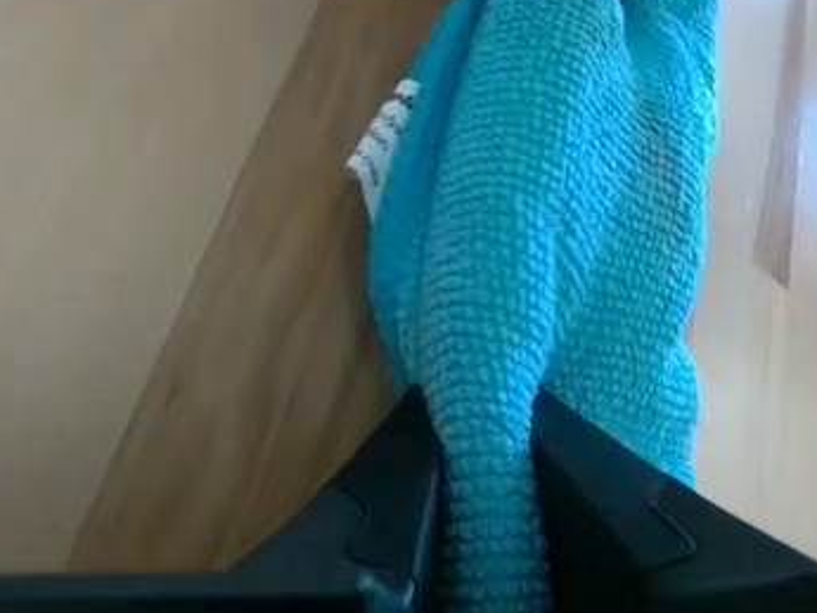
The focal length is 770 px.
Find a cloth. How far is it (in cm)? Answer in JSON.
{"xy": [538, 228], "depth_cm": 9.7}
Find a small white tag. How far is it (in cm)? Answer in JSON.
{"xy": [370, 162], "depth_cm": 11.4}
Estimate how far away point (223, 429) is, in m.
0.097
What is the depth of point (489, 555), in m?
0.080
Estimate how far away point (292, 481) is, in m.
0.101
